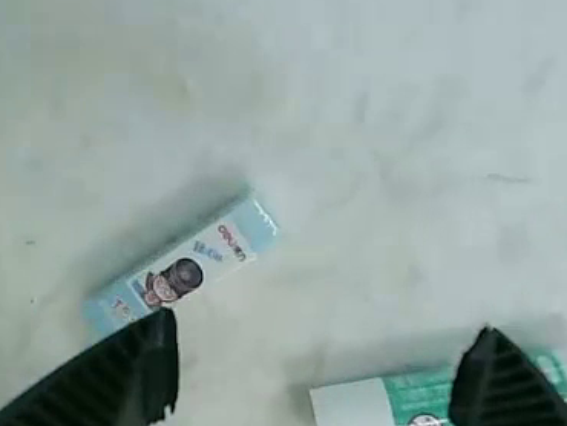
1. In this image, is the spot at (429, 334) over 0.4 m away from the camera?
No
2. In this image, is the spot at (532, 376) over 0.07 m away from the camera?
Yes
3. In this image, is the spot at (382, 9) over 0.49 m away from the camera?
No
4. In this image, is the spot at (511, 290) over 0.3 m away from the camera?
No
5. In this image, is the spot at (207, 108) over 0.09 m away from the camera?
Yes
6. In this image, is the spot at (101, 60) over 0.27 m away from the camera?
No
